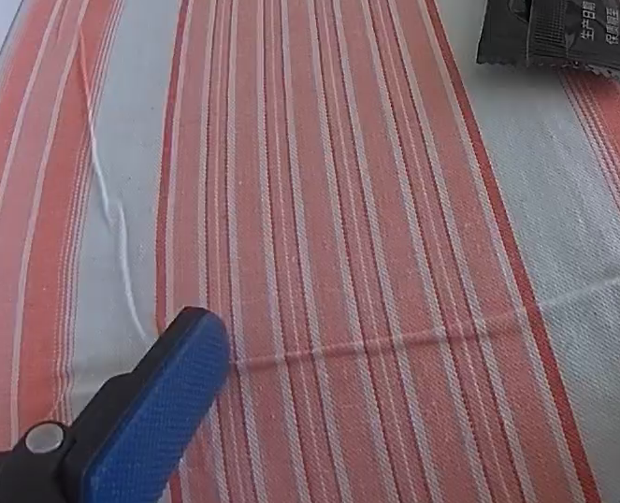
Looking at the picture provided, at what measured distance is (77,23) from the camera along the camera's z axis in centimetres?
19.6

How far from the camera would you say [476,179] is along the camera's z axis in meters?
0.128

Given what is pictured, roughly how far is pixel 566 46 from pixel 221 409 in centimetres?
12.0

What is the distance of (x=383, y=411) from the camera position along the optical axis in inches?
4.36

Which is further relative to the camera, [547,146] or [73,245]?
[73,245]

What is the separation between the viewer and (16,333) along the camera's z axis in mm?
140

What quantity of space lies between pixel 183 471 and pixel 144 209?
2.60 inches

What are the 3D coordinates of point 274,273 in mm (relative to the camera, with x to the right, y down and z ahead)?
(-8, 5, 130)

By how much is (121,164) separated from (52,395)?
6.5 cm

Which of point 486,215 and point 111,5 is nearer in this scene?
point 486,215

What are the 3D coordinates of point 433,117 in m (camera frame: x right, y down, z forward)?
(0.030, -0.033, 0.139)

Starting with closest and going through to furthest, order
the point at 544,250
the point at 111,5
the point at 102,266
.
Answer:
1. the point at 544,250
2. the point at 102,266
3. the point at 111,5

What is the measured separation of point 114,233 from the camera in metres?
0.146

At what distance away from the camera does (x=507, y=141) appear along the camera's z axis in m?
0.130

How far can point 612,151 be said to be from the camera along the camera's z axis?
0.122 metres

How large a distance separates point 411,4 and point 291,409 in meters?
0.119

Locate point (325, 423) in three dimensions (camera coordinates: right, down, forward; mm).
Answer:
(2, 34, 113)

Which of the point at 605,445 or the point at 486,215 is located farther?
the point at 486,215

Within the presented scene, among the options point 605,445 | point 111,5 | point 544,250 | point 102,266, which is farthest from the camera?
point 111,5

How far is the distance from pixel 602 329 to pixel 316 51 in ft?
0.352

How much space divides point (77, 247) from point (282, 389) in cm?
6.9

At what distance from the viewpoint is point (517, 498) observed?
97mm

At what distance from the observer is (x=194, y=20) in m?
0.178
